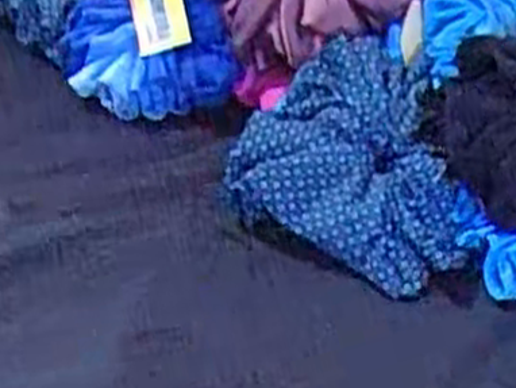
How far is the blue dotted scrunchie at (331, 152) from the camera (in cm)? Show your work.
Opposite edges: (373, 36), (373, 286)
Real span ≈ 12.6 cm
Apparent span = 286 − 36 = 250 px
Focal length ≈ 1060 px
Depth = focal length × real span / apparent span = 1060 × 12.6 / 250 = 53.4 cm
